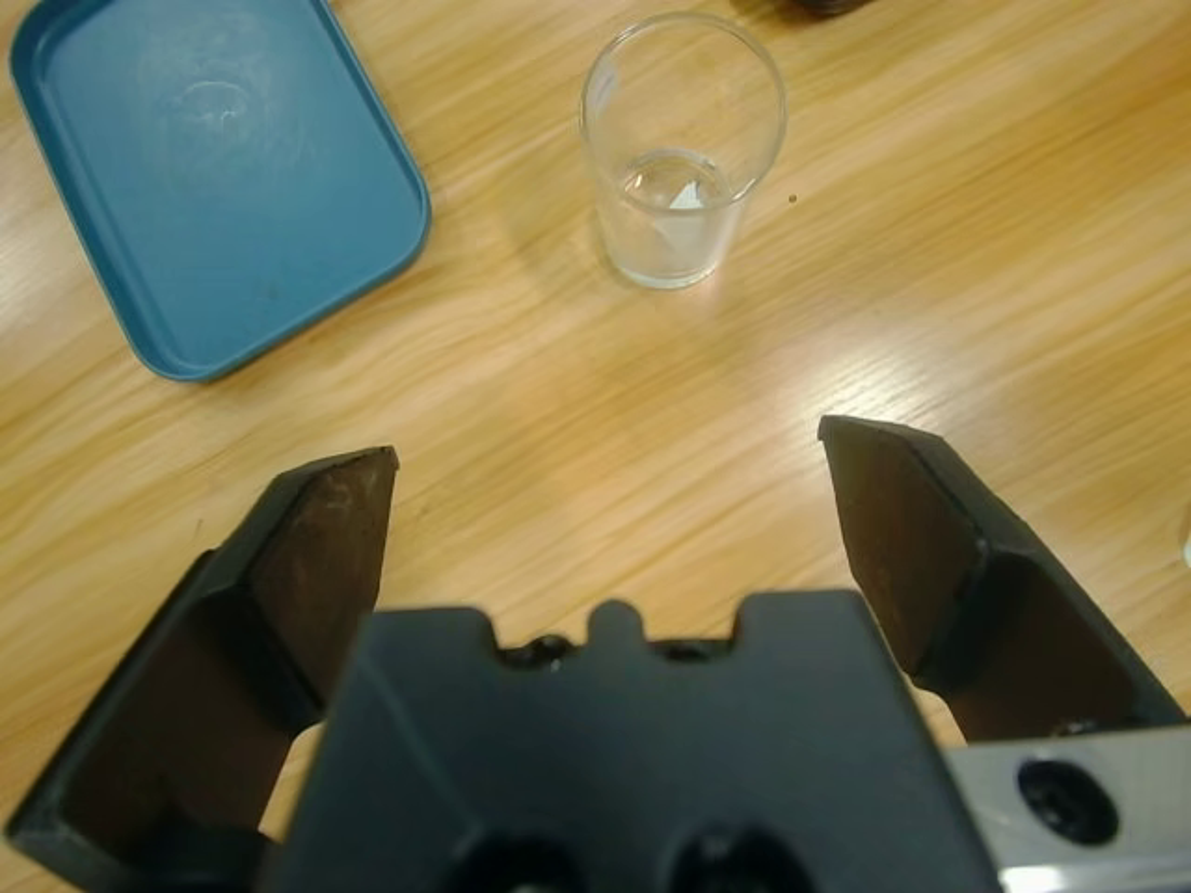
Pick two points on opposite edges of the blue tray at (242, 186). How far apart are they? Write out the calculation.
Actual size ≈ 17.5 cm
Opposite edges: (74, 216), (362, 72)
Size in pixels = √((362 - 74)² + (216 - 72)²) = 322 px
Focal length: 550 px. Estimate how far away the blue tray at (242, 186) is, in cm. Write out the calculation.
Distance = focal length · actual size / size in pixels = 550 · 17.5 / 322 = 29.9 cm
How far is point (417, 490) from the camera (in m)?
0.282
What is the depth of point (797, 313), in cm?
27.1
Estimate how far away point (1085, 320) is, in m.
0.263
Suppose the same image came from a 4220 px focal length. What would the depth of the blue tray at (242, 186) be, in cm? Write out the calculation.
Distance = focal length · actual size / size in pixels = 4220 · 17.5 / 322 = 229.3 cm
